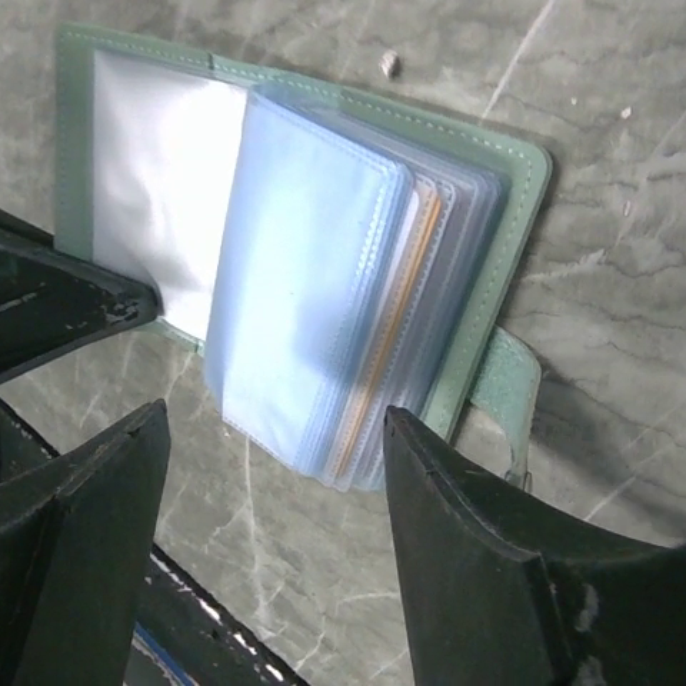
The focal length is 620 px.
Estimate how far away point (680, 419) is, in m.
0.13
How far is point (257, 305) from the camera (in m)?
0.17
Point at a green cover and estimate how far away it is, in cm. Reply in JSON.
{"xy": [502, 372], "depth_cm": 15.1}
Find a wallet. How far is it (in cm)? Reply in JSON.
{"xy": [317, 210], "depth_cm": 15.1}
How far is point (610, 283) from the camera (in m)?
0.13
